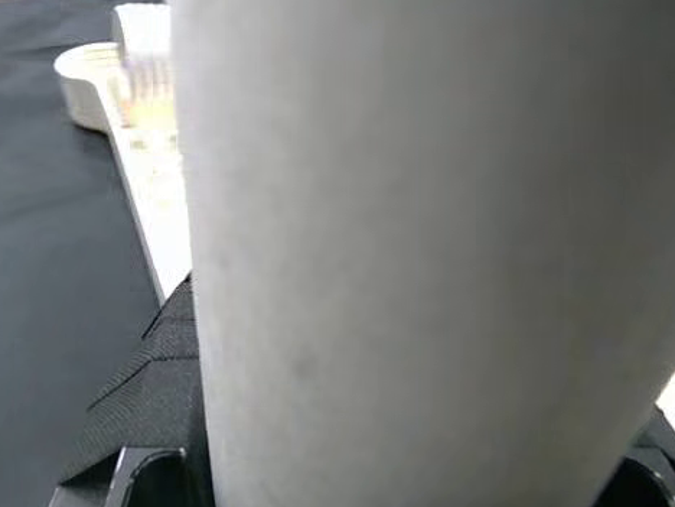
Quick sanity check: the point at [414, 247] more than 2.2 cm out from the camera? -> Yes.
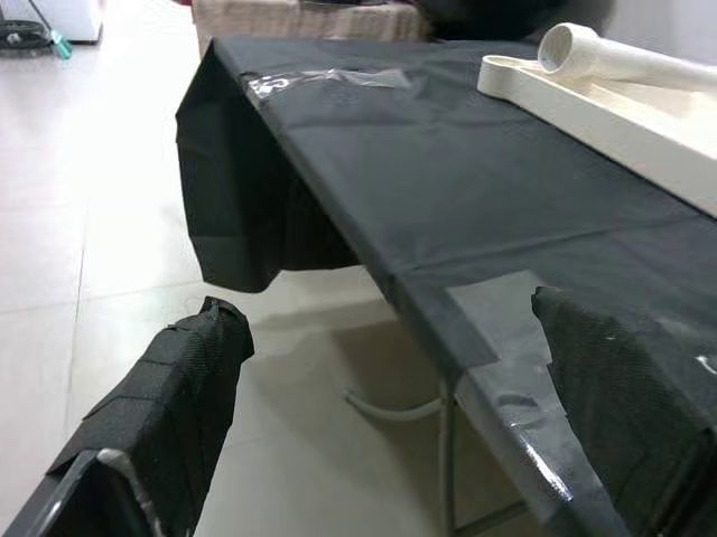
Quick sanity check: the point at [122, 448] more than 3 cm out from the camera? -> Yes.
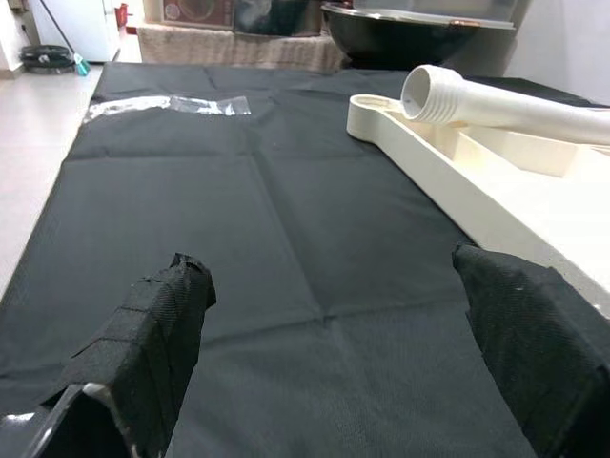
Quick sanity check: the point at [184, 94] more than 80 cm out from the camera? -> No.
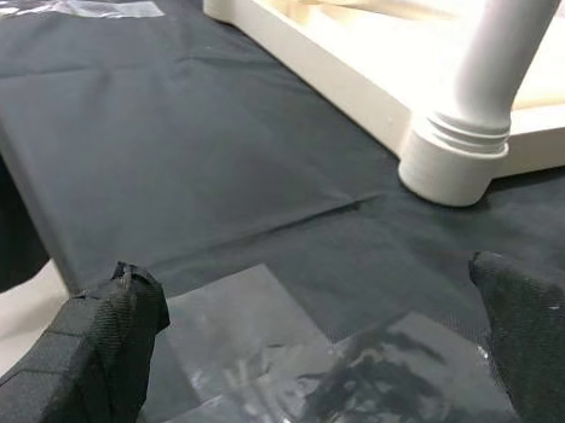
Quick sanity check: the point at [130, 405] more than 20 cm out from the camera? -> No.
